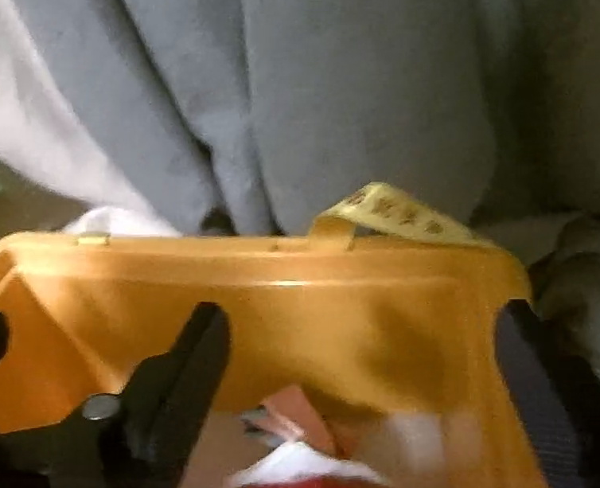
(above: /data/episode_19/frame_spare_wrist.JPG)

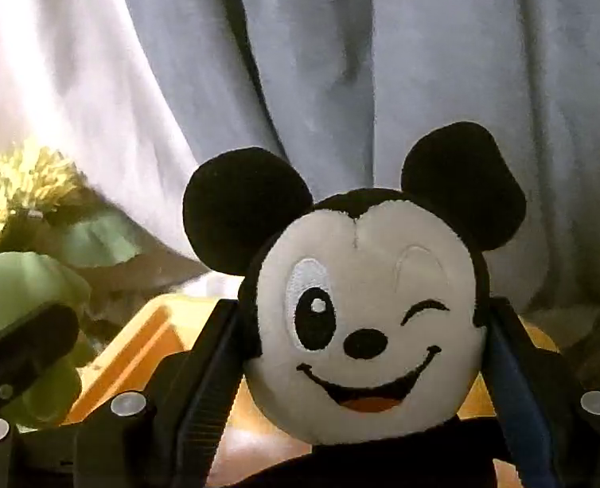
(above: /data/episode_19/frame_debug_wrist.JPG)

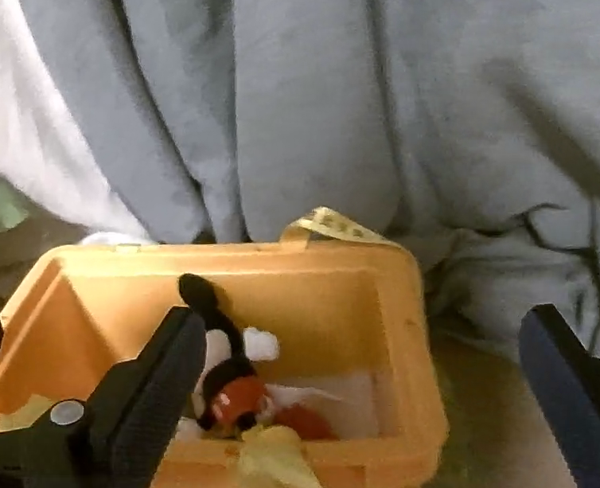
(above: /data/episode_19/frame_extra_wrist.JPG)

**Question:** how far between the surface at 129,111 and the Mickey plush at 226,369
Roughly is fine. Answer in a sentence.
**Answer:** In the real scene, the surface at 129,111 and the Mickey plush at 226,369 are separated by 22 cm, point to point.

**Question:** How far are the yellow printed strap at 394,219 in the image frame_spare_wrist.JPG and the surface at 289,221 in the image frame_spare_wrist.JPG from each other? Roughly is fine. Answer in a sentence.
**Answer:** Going straight from the yellow printed strap at 394,219 in the image frame_spare_wrist.JPG to the surface at 289,221 in the image frame_spare_wrist.JPG covers 11 cm.

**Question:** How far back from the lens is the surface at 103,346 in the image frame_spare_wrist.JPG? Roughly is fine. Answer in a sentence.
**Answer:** The camera depth at the surface at 103,346 in the image frame_spare_wrist.JPG is 30 cm.

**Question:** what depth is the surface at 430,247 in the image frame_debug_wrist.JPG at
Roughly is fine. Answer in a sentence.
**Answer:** The camera is separated from the surface at 430,247 in the image frame_debug_wrist.JPG by 10 cm.

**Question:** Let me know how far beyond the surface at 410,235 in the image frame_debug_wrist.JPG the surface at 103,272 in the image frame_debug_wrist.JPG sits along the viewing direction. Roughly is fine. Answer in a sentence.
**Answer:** Along the optical axis, the surface at 103,272 in the image frame_debug_wrist.JPG is offset behind the surface at 410,235 in the image frame_debug_wrist.JPG by 49 cm.

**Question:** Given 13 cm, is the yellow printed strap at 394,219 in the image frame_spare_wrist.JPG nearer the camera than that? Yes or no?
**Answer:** no

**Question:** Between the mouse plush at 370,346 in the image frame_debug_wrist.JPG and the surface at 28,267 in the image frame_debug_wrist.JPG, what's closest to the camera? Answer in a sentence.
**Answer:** Checking the mouse plush at 370,346 in the image frame_debug_wrist.JPG against the surface at 28,267 in the image frame_debug_wrist.JPG, the one with less depth is the mouse plush at 370,346 in the image frame_debug_wrist.JPG.

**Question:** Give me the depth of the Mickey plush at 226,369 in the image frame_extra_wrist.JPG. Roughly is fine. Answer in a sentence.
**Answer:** The Mickey plush at 226,369 in the image frame_extra_wrist.JPG lies at roughly 33 cm from the camera.

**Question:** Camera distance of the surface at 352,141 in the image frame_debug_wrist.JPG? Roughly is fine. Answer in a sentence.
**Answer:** Looking through the camera, the surface at 352,141 in the image frame_debug_wrist.JPG is about 36 cm away.

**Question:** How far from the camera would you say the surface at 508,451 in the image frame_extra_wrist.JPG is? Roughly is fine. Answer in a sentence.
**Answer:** The distance between the lens and the surface at 508,451 in the image frame_extra_wrist.JPG is 35 cm.

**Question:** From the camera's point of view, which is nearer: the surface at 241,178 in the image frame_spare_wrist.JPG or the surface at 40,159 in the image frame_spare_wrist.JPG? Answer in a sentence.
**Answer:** When the surface at 241,178 in the image frame_spare_wrist.JPG and the surface at 40,159 in the image frame_spare_wrist.JPG are compared by distance to the camera, the closer is the surface at 241,178 in the image frame_spare_wrist.JPG.

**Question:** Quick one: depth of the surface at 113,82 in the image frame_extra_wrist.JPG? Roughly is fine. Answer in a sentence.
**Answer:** From the look of it, the surface at 113,82 in the image frame_extra_wrist.JPG is 37 cm from the camera.

